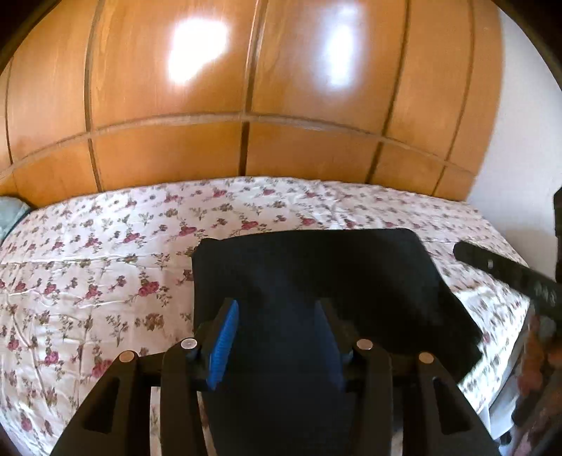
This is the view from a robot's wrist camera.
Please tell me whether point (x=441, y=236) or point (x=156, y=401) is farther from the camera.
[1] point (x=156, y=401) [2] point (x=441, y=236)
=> 2
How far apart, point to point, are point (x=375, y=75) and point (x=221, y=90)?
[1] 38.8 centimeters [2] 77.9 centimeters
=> 1
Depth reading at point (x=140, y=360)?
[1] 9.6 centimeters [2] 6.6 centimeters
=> 2
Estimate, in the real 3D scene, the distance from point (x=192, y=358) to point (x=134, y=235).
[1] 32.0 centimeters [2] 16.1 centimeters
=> 1
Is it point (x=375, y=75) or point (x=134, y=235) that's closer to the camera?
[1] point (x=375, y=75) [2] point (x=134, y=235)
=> 2
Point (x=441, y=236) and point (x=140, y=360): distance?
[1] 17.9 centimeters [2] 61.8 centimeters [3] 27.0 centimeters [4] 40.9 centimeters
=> 2
